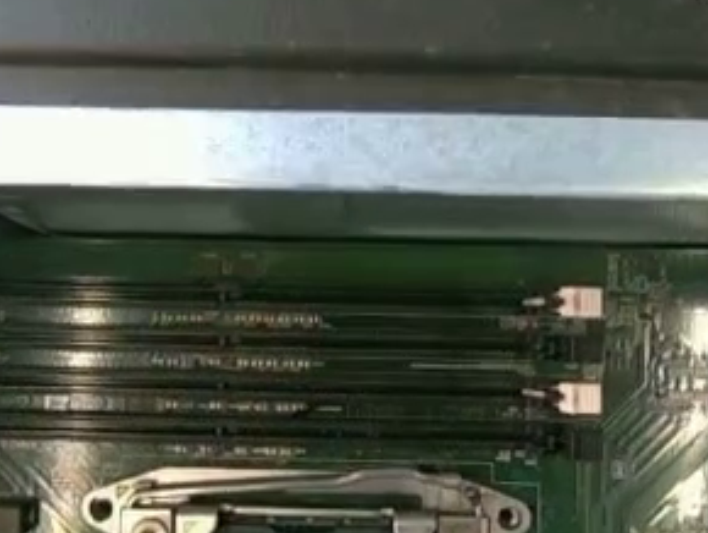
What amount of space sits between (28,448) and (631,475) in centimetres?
13.9

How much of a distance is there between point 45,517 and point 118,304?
0.052m

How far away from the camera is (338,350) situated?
0.225 m

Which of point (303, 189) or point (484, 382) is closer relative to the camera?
point (303, 189)

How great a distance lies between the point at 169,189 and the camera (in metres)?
0.080

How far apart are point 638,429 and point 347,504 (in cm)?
6.9

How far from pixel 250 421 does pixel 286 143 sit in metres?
0.153

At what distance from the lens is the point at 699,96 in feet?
0.260

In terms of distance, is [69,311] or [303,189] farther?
[69,311]

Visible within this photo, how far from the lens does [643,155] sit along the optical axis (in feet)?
0.259

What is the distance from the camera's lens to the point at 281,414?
0.224m

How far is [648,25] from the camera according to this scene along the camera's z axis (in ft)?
0.256

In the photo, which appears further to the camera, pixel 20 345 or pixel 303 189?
pixel 20 345

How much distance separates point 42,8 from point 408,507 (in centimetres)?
16.7

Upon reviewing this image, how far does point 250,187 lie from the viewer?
0.079 meters

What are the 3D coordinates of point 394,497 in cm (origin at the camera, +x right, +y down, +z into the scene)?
(0.9, 5.2, 22.2)

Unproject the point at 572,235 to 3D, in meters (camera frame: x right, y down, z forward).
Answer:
(0.049, -0.007, 0.219)

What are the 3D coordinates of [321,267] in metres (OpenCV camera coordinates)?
(-0.008, 0.000, 0.226)

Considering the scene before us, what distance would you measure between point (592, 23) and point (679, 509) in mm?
175

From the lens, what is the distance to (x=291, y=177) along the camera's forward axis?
0.079m

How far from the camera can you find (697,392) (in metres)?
0.227
